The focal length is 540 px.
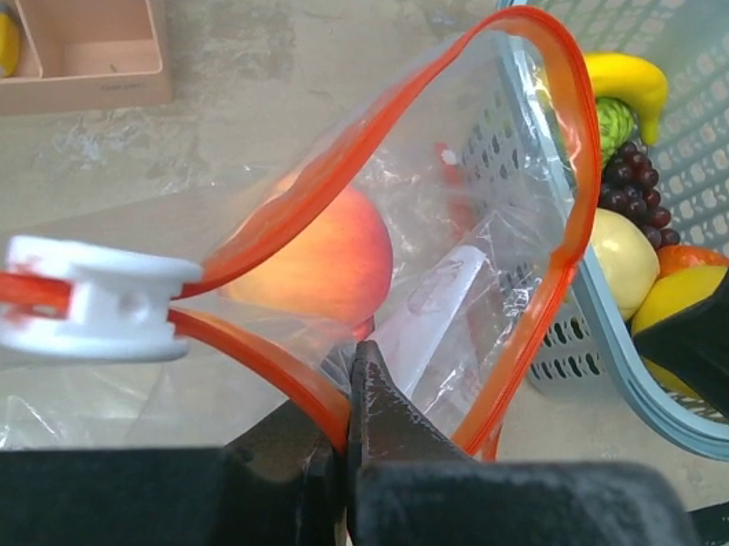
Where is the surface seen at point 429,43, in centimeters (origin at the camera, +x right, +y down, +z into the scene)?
(6.1, -21.2, 48.7)

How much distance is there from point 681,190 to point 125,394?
1.446 feet

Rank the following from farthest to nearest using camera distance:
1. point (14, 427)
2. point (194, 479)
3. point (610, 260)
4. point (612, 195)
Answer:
point (612, 195)
point (14, 427)
point (610, 260)
point (194, 479)

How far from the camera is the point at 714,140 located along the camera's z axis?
379mm

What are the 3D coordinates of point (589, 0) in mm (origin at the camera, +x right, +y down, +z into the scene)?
(144, -174, 331)

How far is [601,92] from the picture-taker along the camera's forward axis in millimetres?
378

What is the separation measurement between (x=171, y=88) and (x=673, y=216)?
0.42 metres

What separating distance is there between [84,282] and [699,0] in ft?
1.38

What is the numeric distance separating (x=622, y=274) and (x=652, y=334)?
43 millimetres

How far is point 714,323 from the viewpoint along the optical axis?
0.778 ft

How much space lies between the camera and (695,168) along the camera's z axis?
400 mm

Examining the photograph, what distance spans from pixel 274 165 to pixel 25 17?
195mm

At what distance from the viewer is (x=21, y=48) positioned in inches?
15.83

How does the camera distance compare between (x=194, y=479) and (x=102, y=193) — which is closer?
(x=194, y=479)

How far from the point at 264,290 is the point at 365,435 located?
0.11m

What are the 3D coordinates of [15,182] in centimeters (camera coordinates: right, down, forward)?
(-26.2, -6.8, 40.8)

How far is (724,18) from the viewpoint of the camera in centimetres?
34.5

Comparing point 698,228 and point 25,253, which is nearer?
point 25,253

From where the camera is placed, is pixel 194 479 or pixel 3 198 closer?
pixel 194 479

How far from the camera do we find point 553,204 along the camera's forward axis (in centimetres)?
27.4

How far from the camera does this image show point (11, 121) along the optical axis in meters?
0.42

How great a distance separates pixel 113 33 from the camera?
1.426 feet

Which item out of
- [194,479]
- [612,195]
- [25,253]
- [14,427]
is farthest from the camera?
[612,195]
